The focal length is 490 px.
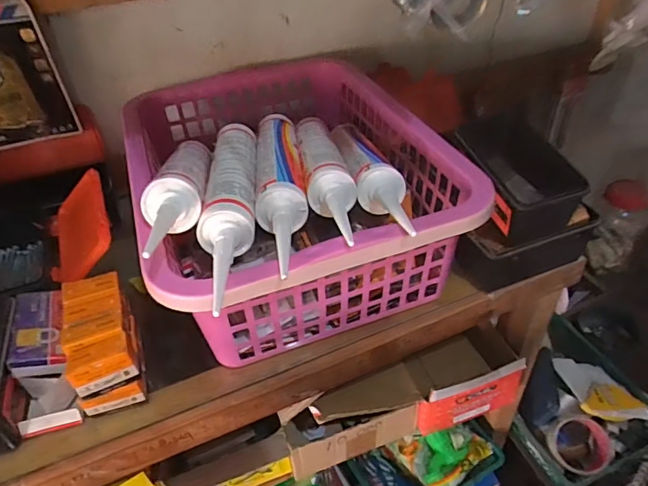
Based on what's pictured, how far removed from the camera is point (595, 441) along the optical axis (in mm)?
771

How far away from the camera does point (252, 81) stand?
0.695m

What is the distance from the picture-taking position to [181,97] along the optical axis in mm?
665

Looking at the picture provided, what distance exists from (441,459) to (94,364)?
0.575 meters

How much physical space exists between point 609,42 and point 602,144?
0.713m

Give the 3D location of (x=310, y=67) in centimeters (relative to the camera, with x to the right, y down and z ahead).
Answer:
(-2.0, -25.0, 69.3)

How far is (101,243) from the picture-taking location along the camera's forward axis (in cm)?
49.5

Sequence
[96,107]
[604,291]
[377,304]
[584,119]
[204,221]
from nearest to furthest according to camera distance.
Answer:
[204,221], [377,304], [96,107], [604,291], [584,119]

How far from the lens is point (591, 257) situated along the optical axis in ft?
3.817

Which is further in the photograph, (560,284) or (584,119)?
(584,119)

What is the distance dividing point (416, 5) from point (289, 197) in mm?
185

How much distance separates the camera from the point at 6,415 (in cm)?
40.4

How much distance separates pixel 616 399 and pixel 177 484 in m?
0.665

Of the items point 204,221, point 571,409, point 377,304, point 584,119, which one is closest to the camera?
point 204,221

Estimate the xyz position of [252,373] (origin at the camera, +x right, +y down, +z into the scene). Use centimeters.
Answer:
(-6.8, 12.4, 46.1)

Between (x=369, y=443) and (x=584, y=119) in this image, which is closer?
(x=369, y=443)

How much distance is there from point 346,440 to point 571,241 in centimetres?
37.2

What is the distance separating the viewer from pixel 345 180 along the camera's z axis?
45.8 centimetres

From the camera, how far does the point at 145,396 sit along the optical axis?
445 millimetres

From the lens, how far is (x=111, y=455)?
42.5 centimetres

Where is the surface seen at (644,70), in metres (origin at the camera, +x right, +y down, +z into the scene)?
(0.681, -0.366, 1.031)

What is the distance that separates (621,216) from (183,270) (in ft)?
3.281

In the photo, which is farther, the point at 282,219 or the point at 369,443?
the point at 369,443
